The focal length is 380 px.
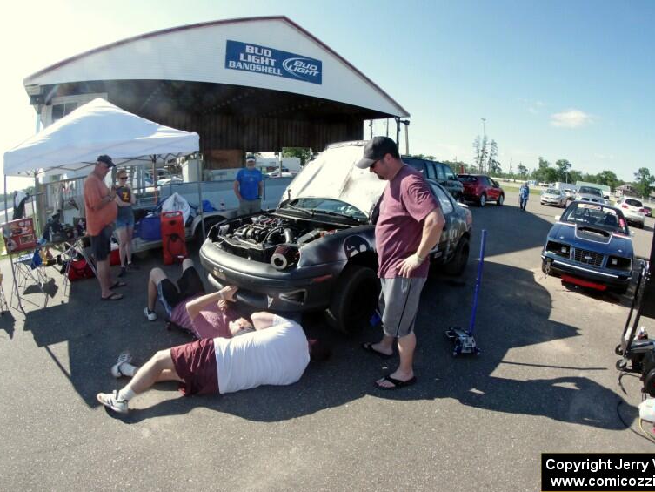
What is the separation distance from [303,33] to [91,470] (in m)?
14.3

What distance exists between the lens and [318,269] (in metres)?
3.44

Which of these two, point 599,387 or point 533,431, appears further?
point 599,387

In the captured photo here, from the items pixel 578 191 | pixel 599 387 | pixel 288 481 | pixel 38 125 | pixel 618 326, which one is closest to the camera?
pixel 288 481

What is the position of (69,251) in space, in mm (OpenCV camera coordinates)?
(-3830, 77, 5687)

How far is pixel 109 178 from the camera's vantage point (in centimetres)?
955

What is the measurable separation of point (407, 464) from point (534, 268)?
6.01 m

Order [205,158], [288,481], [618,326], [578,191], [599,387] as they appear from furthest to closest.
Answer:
[578,191]
[205,158]
[618,326]
[599,387]
[288,481]

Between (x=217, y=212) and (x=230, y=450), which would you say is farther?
(x=217, y=212)

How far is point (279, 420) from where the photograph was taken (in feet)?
9.03

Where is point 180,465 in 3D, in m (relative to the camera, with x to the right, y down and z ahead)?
(-0.90, 1.34, 2.34)

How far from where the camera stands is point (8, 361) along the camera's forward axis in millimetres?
3598

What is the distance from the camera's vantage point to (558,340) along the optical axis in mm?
4209

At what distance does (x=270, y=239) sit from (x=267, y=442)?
75.8 inches

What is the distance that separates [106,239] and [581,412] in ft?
18.1

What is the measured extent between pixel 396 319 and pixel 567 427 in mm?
1438

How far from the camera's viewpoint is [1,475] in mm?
2262

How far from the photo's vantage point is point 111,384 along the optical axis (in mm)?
3206

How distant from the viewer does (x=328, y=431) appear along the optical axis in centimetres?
265

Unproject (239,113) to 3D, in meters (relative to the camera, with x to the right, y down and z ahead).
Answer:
(-4.54, -6.84, 19.72)

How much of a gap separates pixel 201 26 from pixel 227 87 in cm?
303

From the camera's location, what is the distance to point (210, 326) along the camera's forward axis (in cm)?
345

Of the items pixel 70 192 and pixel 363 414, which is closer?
pixel 363 414
